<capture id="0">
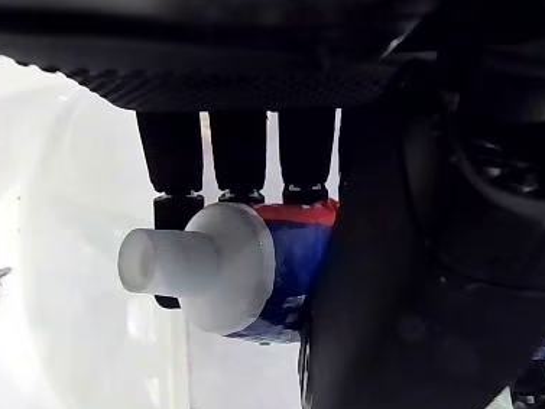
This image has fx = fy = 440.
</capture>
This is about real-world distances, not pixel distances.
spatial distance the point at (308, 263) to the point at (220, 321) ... 2.5 cm
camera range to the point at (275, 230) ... 10.6 cm
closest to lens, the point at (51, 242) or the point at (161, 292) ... The point at (161, 292)
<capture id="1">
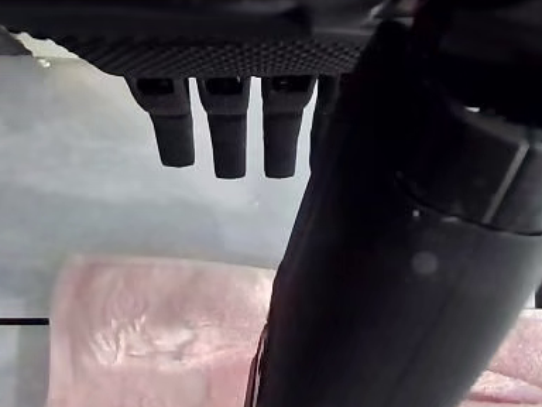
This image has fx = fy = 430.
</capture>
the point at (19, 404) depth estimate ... 34.3 cm
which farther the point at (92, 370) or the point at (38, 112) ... The point at (38, 112)
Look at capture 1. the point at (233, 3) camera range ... 5.1 cm
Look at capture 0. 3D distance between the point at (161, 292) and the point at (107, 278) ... 38.4 cm
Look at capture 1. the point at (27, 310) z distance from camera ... 35.1 cm
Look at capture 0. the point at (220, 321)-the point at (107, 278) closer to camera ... The point at (220, 321)
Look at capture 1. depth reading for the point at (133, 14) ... 5.4 cm
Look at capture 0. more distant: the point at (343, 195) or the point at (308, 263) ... The point at (308, 263)
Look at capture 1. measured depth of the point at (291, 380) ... 6.3 cm
